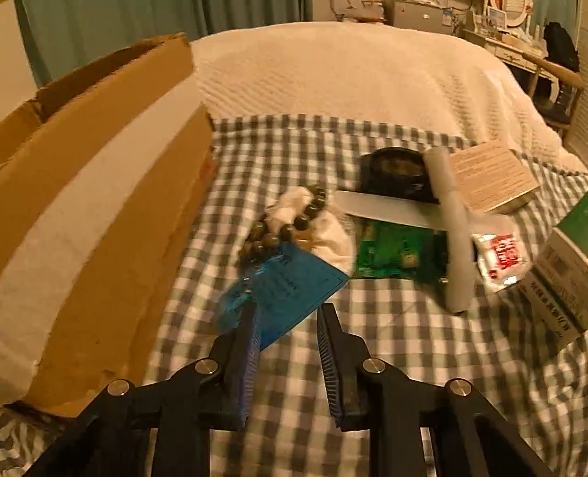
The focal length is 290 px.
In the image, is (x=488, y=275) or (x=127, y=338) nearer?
(x=127, y=338)

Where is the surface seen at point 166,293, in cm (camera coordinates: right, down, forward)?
(-8.7, 3.8, 18.3)

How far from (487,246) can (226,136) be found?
29.4 cm

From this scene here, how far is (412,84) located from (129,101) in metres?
0.376

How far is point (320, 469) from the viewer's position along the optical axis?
12.3cm

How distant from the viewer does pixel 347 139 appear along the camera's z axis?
0.294 m

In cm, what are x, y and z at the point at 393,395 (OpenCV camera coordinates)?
(2.5, 3.9, 6.2)

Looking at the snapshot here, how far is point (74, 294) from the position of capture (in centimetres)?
9.0

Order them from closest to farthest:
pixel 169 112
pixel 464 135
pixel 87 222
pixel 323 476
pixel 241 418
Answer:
pixel 241 418
pixel 87 222
pixel 323 476
pixel 169 112
pixel 464 135

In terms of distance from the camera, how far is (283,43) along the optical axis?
38.9 cm

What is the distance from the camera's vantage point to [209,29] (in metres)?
1.793

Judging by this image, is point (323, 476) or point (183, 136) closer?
point (323, 476)

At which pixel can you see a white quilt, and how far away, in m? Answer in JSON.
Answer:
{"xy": [369, 75], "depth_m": 0.355}

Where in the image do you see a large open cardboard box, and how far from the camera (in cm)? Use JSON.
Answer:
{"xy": [62, 217], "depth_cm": 8.5}

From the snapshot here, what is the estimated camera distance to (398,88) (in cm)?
34.6

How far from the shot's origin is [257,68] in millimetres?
365

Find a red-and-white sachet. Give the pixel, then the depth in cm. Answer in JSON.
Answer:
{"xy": [502, 255], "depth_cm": 20.4}

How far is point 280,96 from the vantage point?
1.115ft

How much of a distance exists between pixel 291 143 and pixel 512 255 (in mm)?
244

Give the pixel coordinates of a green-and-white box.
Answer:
(582, 255)

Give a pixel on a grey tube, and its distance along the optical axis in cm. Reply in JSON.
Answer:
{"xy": [452, 231], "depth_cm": 18.2}

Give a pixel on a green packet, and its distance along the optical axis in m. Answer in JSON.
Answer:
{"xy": [393, 250], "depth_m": 0.206}

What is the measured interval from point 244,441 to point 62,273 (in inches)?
5.12
